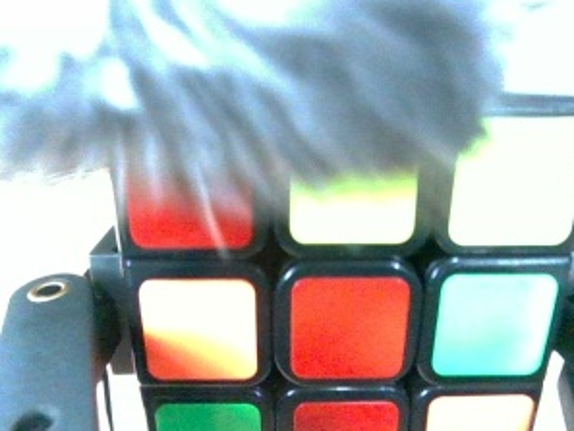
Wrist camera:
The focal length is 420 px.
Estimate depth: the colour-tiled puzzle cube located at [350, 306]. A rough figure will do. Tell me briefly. About 71 mm from the camera.
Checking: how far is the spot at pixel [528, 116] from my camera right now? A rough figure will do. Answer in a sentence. I'd estimate 64 mm.
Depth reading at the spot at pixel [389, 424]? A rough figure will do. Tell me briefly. Around 75 mm.
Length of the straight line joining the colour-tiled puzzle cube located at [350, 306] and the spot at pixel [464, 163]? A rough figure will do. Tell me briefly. About 30 mm, straight-line.
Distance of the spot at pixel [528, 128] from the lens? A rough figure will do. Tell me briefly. Around 65 mm.
